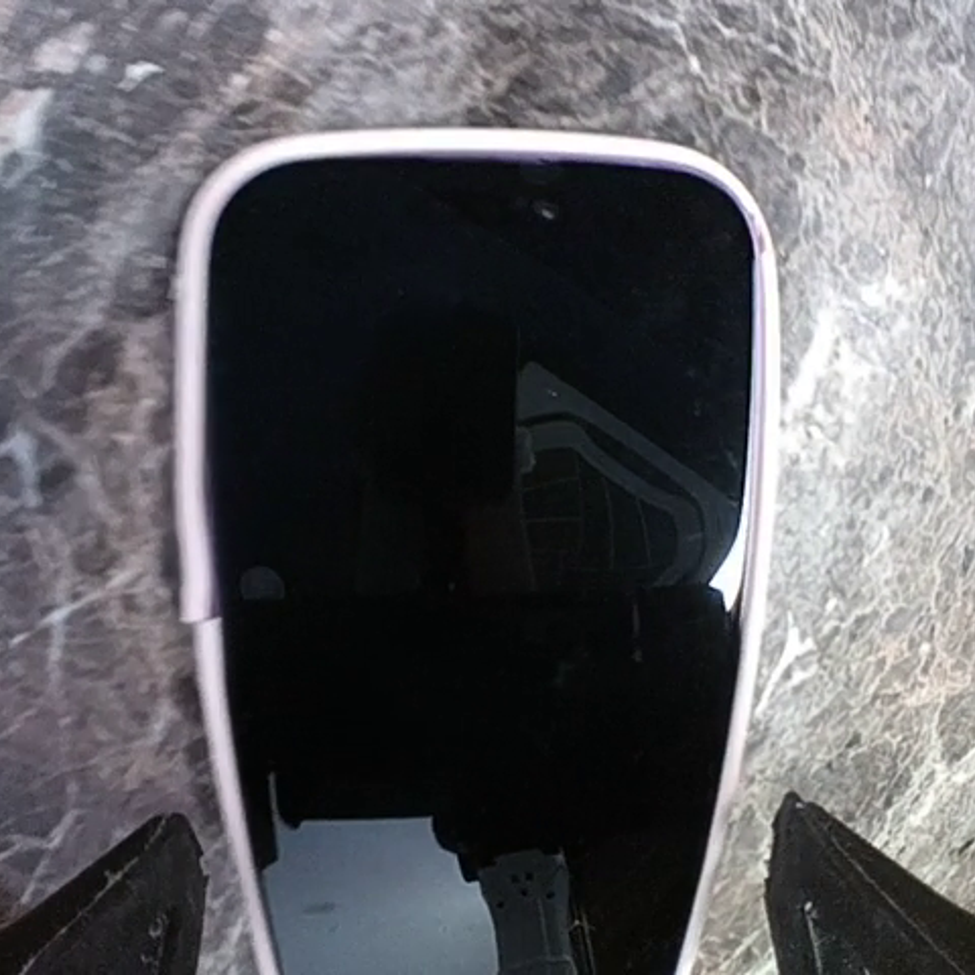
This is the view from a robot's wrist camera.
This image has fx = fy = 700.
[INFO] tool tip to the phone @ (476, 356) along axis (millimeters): 29
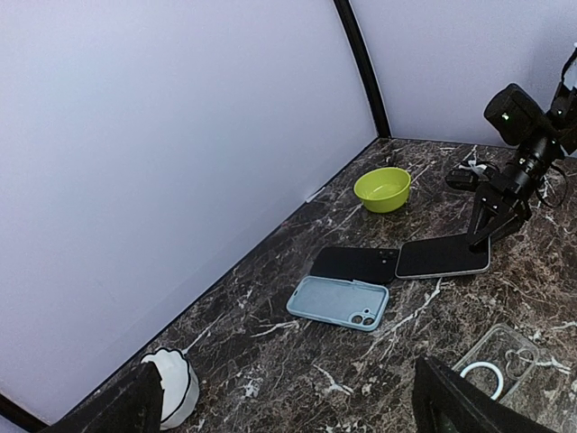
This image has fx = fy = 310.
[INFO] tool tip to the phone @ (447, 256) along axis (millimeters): 300
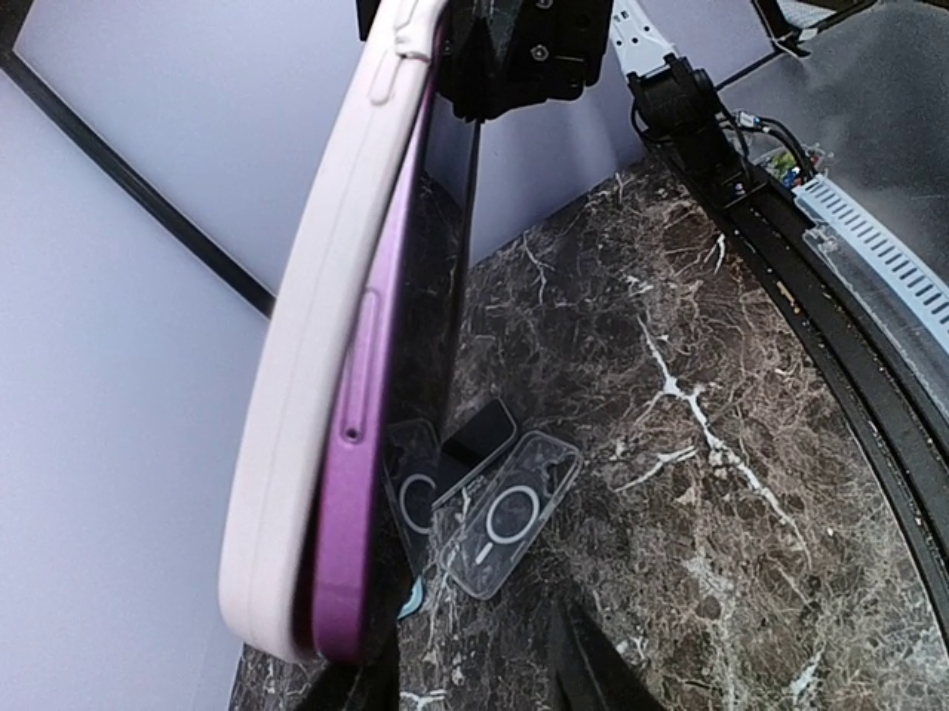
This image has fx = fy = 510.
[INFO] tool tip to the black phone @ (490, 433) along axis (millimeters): 368
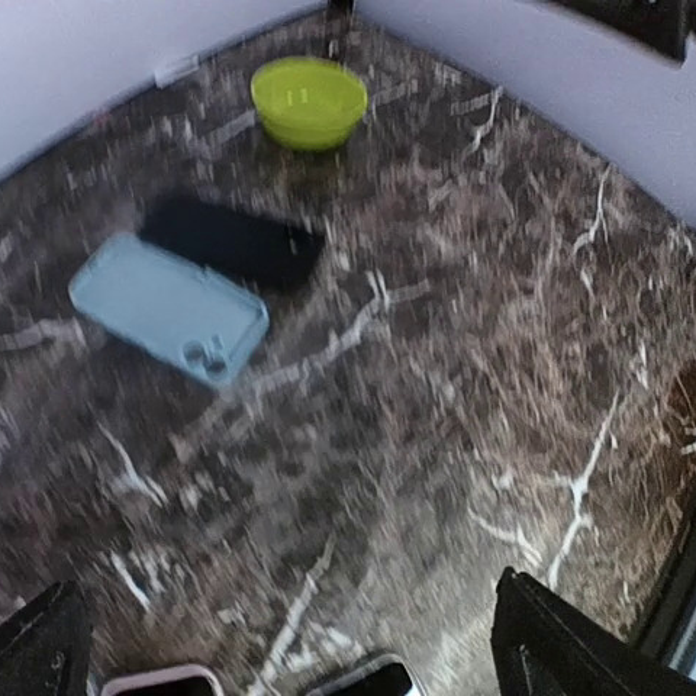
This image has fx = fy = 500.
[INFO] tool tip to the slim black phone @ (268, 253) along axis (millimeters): 333
